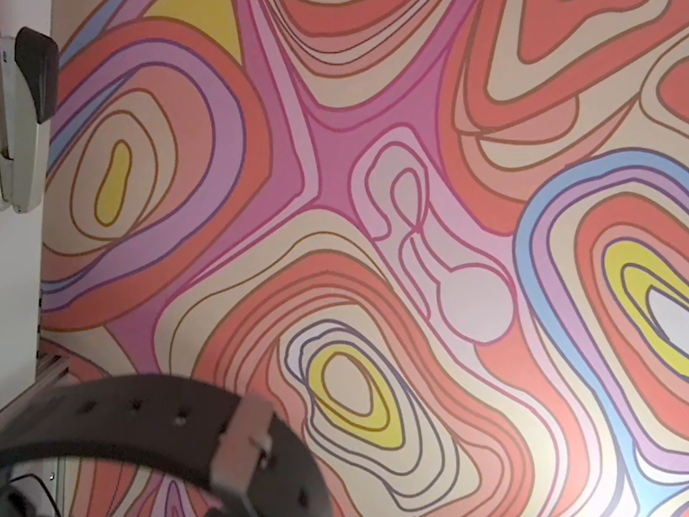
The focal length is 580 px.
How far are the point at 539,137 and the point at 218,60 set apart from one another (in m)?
0.358

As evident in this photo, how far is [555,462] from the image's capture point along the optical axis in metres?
0.711

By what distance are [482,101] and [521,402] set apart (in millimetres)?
328

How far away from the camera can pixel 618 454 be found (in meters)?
0.706

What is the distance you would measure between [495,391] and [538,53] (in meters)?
0.356

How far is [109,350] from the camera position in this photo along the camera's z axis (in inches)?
27.65

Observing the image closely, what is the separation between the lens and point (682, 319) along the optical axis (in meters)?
0.674

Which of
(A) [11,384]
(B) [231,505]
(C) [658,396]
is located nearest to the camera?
(B) [231,505]

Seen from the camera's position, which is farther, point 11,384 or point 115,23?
point 115,23

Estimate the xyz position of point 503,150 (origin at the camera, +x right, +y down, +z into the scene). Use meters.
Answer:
(0.171, -0.109, 0.648)

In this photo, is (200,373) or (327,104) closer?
(327,104)

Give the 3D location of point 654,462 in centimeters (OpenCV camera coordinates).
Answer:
(36.3, 22.6, 70.7)

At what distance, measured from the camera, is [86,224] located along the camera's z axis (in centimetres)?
67.0

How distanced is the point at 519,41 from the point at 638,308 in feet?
1.006

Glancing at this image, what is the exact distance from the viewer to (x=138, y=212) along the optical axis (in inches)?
26.23

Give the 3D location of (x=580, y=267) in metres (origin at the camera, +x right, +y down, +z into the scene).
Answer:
(0.261, 0.010, 0.667)

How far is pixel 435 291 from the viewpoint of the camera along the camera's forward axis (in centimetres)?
67.5

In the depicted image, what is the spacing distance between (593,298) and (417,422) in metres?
0.241

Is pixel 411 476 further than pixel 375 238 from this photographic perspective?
Yes

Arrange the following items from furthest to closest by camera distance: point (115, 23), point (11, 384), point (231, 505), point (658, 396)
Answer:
point (658, 396) > point (115, 23) > point (11, 384) > point (231, 505)

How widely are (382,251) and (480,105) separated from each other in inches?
7.12

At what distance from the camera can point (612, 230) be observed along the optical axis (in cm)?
66.0

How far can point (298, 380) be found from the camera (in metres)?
0.699
